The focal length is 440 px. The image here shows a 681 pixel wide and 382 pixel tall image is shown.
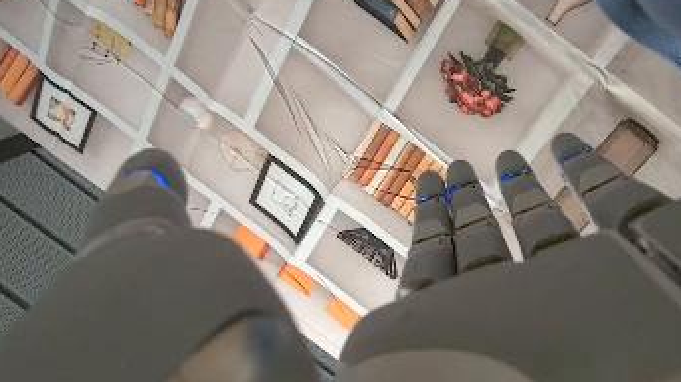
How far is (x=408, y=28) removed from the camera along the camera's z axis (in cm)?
55.6

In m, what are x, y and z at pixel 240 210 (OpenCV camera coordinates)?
(-0.159, 0.028, 0.774)

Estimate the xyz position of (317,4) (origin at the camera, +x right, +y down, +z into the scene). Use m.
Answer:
(-0.027, -0.233, 0.593)

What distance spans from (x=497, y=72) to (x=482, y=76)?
21 mm

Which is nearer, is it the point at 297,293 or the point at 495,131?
the point at 495,131

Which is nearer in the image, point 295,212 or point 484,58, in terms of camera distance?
point 484,58

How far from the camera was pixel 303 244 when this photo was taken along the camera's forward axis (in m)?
0.751

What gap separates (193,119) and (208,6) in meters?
0.168

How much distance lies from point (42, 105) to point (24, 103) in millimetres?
40

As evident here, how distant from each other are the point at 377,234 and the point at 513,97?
0.284 metres

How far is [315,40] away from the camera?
61.3 cm

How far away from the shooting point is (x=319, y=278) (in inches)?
30.20

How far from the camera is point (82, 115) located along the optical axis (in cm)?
82.0

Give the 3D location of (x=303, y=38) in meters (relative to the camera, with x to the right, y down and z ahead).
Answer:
(-0.047, -0.197, 0.618)

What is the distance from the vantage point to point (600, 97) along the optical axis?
0.494m

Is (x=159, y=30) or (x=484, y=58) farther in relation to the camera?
(x=159, y=30)

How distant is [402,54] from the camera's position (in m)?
0.573

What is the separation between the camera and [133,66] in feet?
2.439

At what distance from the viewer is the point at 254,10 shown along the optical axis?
62.7 centimetres

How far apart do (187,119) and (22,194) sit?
1.151 metres

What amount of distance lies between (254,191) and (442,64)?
365 mm
